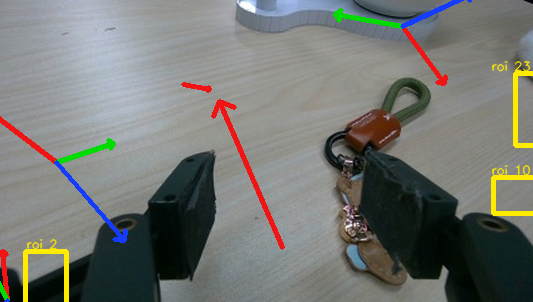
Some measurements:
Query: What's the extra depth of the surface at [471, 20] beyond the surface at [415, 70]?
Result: 10.8 cm
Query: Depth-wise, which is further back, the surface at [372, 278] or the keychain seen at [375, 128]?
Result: The keychain seen at [375, 128]
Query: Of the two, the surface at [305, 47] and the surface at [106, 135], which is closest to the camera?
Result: The surface at [106, 135]
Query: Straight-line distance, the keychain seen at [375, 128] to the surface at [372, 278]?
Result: 8.7 cm
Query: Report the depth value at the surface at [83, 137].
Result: 15.1 cm
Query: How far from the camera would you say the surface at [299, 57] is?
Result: 23.8 cm
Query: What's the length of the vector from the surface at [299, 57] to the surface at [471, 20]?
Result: 28.3 cm
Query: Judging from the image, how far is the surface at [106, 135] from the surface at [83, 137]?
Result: 1.1 cm
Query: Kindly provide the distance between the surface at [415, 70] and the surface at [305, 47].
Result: 10.3 cm
